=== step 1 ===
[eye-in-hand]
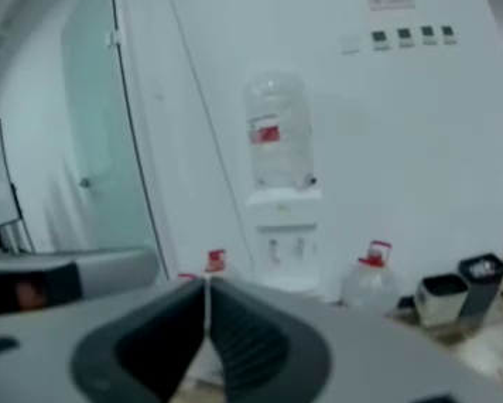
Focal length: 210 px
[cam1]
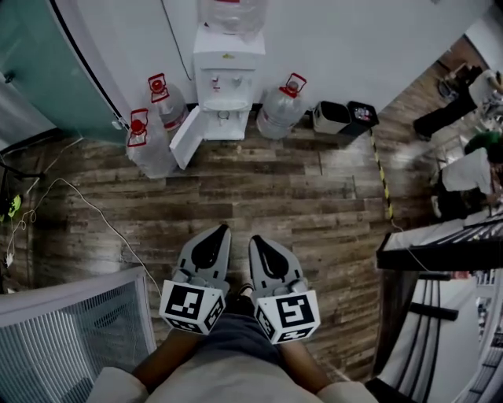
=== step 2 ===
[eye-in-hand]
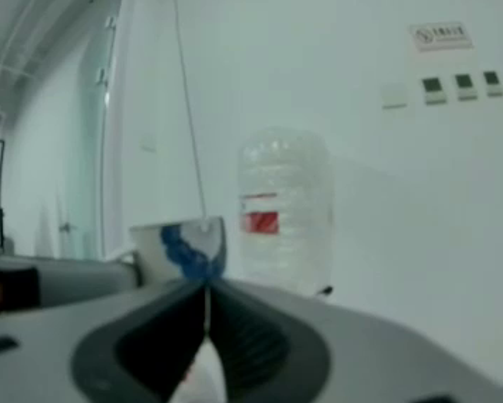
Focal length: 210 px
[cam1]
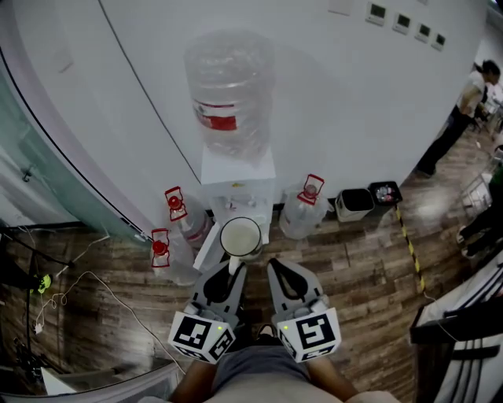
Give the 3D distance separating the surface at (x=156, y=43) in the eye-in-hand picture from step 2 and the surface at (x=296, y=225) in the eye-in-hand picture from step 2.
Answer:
~116.5 cm
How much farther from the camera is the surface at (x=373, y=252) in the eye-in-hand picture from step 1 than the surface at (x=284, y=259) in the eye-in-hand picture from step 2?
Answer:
48.0 cm
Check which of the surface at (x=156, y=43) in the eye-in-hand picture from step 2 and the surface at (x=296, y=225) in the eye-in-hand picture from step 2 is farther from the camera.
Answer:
the surface at (x=156, y=43) in the eye-in-hand picture from step 2
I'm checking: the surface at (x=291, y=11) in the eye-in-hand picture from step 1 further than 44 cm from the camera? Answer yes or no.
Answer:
yes
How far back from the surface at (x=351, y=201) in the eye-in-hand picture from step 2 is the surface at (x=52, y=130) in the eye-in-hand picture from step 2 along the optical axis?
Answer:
~65.4 cm
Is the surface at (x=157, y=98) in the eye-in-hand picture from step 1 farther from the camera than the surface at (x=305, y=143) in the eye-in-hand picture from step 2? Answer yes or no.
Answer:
yes
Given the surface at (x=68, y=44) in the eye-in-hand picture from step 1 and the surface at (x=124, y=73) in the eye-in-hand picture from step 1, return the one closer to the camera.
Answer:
the surface at (x=124, y=73) in the eye-in-hand picture from step 1
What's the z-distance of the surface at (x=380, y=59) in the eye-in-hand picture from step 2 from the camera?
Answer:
~61.6 cm
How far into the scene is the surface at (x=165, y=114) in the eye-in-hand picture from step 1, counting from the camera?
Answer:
~102.6 cm
